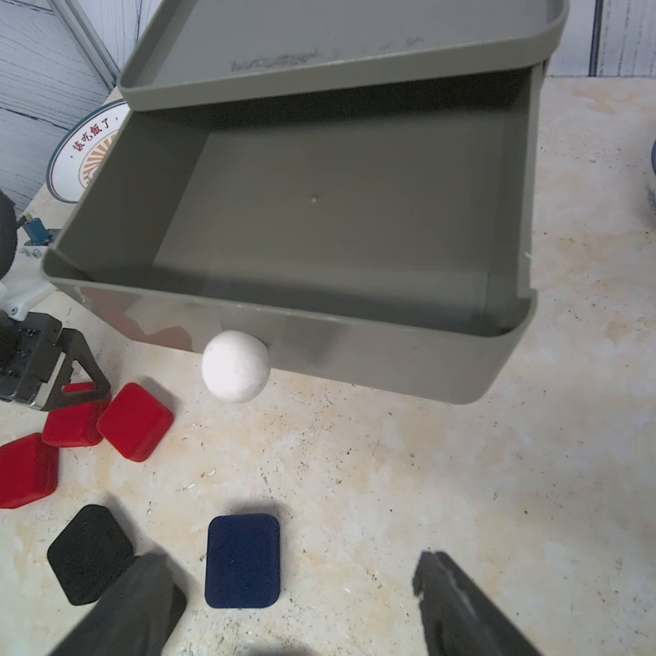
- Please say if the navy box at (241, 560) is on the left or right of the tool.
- Left.
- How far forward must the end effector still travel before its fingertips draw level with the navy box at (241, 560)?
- 11.1 cm.
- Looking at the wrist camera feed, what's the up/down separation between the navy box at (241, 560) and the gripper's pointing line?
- 15.7 cm down.
